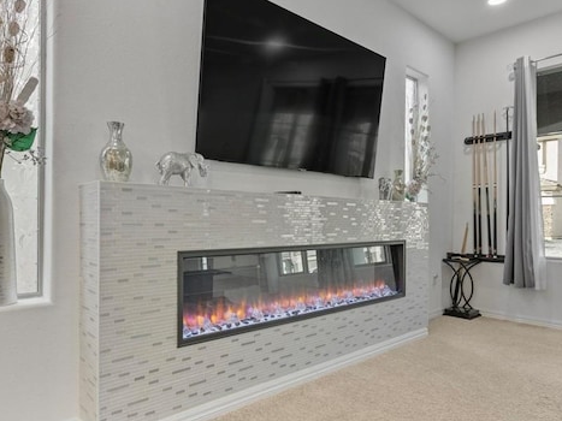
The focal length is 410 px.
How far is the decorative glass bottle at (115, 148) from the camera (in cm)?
193.1
